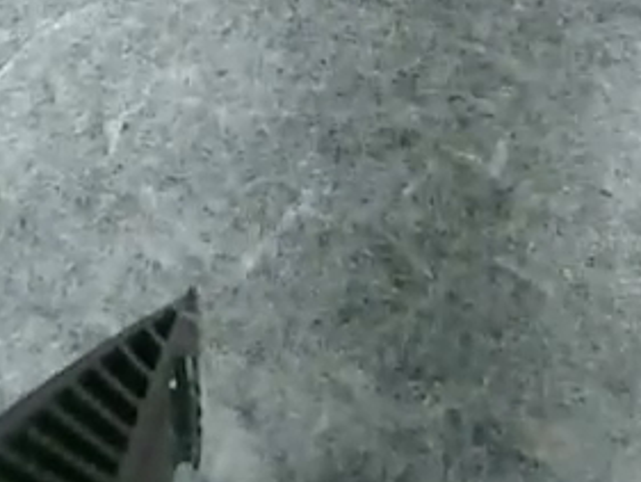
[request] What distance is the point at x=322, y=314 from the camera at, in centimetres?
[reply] 19.6 centimetres.
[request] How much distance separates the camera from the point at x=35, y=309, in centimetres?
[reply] 18.3 centimetres.
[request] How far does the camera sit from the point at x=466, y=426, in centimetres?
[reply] 19.1 centimetres.
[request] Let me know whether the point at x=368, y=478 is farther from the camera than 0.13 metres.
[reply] Yes.
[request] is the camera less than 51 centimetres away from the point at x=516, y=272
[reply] Yes.
